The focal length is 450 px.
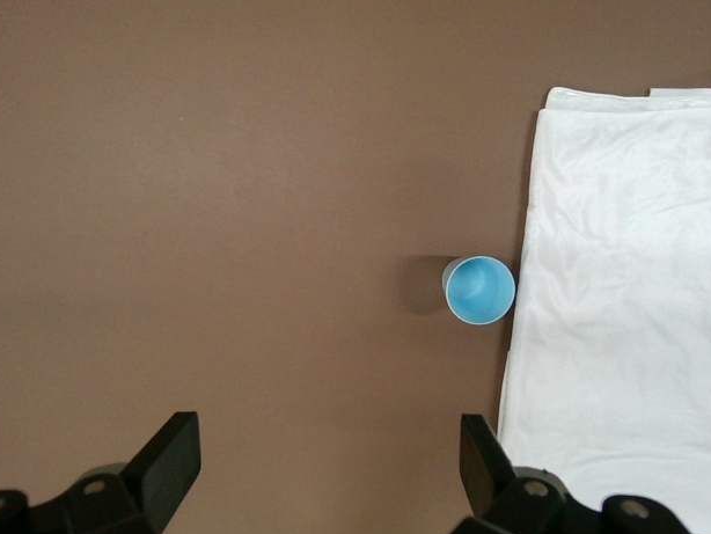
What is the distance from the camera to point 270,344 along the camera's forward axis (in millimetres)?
593

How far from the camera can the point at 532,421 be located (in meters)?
0.584

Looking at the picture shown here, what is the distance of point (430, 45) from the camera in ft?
1.777

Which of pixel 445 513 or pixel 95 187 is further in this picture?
pixel 445 513

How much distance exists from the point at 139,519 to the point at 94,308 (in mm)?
587

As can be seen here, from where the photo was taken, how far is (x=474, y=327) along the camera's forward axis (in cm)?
58.5

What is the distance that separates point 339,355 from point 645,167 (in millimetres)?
449

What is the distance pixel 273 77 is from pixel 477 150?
0.266 metres

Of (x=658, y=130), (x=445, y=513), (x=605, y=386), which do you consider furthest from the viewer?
(x=445, y=513)

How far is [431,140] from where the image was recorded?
1.823 feet

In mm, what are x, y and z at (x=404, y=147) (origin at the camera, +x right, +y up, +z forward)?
(61, 148, 558)

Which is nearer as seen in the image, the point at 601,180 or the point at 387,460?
the point at 601,180

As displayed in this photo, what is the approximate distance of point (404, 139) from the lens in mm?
556

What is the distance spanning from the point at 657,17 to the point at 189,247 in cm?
63.5

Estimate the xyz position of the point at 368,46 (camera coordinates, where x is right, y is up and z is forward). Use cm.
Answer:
(1.6, 26.6, 54.3)

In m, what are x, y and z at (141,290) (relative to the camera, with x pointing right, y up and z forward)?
(-0.280, -0.031, 0.588)

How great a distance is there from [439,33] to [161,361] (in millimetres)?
549

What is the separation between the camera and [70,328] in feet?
1.956

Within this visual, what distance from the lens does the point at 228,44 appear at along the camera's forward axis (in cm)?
54.6

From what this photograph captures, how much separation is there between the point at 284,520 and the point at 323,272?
359mm

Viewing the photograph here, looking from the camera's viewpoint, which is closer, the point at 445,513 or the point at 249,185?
the point at 249,185

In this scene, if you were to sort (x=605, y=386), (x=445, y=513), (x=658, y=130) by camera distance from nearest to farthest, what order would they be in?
1. (x=658, y=130)
2. (x=605, y=386)
3. (x=445, y=513)

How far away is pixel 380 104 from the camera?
55.1 centimetres
